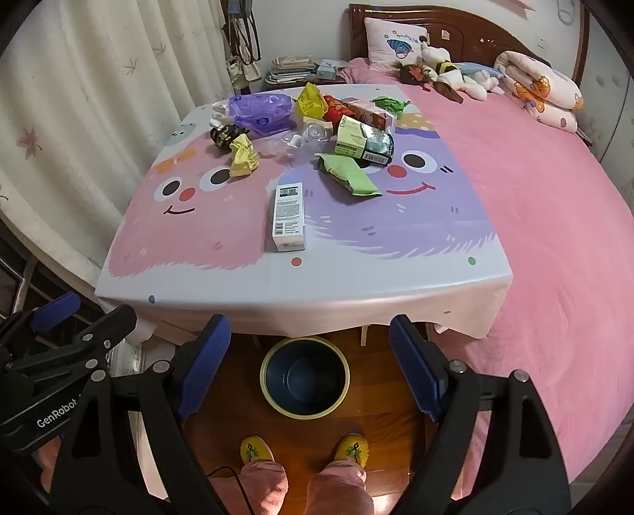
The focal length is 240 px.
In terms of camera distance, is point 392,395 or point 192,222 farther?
point 392,395

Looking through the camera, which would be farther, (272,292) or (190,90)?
(190,90)

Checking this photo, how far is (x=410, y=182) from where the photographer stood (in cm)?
35.2

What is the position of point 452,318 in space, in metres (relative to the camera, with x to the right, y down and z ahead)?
(0.219, 0.106, 0.319)

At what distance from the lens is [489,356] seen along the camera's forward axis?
0.324m

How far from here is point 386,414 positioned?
67.2 cm

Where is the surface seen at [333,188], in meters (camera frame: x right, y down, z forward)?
(0.035, -0.091, 0.359)

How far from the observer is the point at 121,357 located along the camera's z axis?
521mm

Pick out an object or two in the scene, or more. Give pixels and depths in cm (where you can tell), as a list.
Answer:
- white carton (289, 216): 29.9 cm
- green foil packet (346, 176): 32.9 cm
- pink bed (555, 237)

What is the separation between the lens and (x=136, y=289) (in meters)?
0.299

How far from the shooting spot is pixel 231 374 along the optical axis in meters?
0.800

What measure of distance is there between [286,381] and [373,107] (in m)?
0.879

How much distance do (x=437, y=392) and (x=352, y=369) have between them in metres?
0.812

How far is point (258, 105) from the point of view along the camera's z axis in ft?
1.432

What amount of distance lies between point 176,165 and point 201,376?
50.8 cm

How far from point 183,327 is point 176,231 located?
155 mm

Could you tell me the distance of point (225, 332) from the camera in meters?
0.115

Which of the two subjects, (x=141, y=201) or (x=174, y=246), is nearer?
(x=174, y=246)
